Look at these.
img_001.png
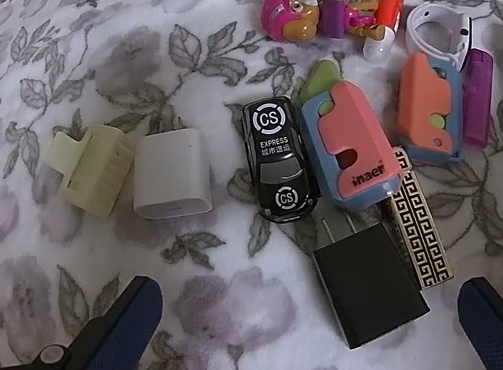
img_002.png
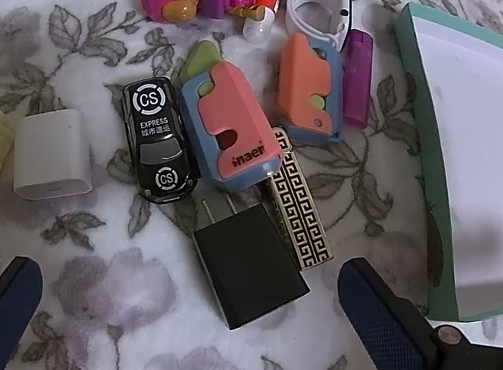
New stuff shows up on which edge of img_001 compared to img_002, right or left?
left
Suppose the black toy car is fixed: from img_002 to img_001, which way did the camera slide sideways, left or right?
left
